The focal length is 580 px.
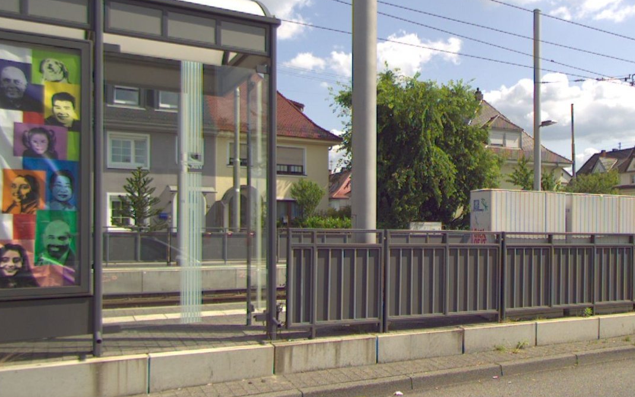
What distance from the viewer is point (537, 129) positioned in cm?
1999

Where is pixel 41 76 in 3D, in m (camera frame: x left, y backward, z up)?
(1.98, -4.63, 0.85)

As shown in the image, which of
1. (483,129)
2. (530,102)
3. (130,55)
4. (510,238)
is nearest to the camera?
(510,238)

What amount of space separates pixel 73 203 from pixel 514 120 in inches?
1598

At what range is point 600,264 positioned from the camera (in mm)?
6774

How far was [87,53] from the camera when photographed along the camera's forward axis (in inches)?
186

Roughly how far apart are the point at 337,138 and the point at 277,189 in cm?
470

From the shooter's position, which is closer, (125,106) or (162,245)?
(162,245)

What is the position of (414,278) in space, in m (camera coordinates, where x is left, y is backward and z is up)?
(-0.99, -5.82, -0.77)

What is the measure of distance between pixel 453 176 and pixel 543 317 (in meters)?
26.4

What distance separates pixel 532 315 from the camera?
617 centimetres

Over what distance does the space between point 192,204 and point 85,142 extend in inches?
35.4

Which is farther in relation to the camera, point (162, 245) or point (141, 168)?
point (141, 168)

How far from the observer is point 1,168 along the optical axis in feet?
15.0

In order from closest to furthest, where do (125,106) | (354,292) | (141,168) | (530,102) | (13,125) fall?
(13,125)
(354,292)
(530,102)
(141,168)
(125,106)

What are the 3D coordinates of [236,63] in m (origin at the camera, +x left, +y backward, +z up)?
(0.82, -6.39, 1.35)

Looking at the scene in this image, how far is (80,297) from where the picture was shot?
15.3 feet

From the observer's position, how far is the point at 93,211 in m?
4.78

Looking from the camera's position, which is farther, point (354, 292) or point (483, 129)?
point (483, 129)

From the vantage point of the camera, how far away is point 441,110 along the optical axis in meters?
34.0

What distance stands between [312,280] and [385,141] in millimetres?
27959

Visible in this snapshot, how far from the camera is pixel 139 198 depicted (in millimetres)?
27103

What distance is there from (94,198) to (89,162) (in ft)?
0.85
